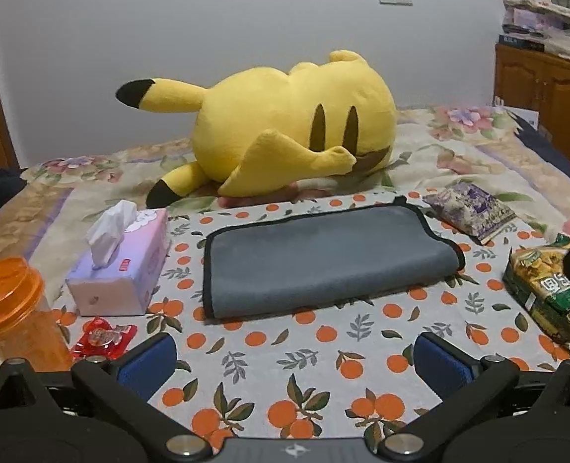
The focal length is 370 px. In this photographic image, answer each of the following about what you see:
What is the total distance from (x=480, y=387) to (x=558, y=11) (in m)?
2.009

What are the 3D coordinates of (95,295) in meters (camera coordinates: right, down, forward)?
(-0.214, 0.069, 0.373)

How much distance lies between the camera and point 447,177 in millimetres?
680

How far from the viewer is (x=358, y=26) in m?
1.503

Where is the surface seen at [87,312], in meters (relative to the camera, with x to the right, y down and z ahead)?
(-0.234, 0.092, 0.384)

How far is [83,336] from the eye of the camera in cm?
34.8

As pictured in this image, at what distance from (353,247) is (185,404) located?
0.890 feet

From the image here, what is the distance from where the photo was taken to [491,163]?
0.750 meters

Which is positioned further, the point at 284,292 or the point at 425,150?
the point at 425,150

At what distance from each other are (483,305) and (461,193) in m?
0.217

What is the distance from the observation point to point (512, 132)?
886mm

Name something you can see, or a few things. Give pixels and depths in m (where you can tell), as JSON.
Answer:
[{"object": "tissue box", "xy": [120, 268], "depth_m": 0.372}, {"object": "orange bottle", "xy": [14, 314], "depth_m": 0.218}, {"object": "yellow plush toy", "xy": [289, 129]}, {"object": "purple snack bag", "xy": [473, 204], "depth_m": 0.496}, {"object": "orange-print cloth", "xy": [294, 368], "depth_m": 0.318}, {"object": "red wrapper", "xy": [103, 339], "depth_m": 0.341}]

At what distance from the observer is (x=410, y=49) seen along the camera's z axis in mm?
1576

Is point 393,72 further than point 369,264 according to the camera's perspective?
Yes

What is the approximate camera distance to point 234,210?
1.933 ft

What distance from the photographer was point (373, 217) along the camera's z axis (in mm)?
518

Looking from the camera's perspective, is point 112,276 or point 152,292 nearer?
point 112,276

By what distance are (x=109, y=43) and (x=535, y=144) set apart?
5.573 ft
